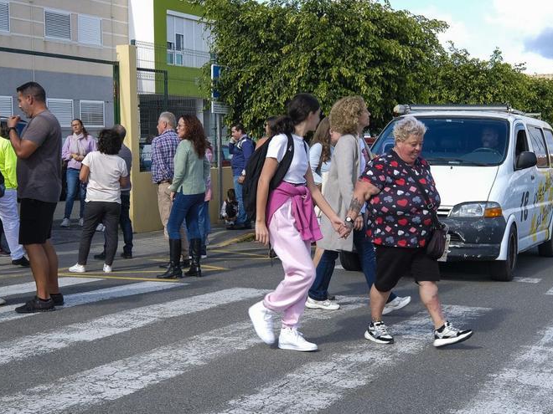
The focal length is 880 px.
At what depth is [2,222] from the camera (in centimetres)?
1145

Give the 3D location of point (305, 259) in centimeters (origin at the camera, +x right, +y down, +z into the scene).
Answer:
(21, 38, 639)

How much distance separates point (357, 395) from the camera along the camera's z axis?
5.31 meters

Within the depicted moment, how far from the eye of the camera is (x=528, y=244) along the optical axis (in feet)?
36.9

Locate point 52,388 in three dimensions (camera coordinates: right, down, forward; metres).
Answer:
(-1.37, 1.11, 5.32)

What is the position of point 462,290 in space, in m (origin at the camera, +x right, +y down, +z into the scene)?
(2.01, 0.91, 9.54)

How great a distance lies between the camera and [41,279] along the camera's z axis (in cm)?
769

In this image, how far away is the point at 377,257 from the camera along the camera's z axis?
6.69 metres

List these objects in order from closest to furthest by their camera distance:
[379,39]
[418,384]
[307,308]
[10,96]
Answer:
[418,384], [307,308], [379,39], [10,96]

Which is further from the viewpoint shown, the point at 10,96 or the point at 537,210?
the point at 10,96

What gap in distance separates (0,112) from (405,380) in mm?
19712

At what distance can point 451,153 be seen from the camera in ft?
35.6

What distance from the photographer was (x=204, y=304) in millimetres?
8346

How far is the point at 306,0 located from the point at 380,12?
137cm

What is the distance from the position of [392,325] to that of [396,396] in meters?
2.23

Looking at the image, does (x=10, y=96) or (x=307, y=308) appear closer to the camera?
(x=307, y=308)

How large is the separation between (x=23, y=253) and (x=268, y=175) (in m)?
5.90

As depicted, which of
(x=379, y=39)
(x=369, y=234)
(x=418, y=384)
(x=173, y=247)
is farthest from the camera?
(x=379, y=39)

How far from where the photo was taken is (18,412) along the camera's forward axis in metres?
4.81

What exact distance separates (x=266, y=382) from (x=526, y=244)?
6485 millimetres

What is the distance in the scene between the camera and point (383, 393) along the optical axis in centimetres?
537

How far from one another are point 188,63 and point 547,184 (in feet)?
40.0
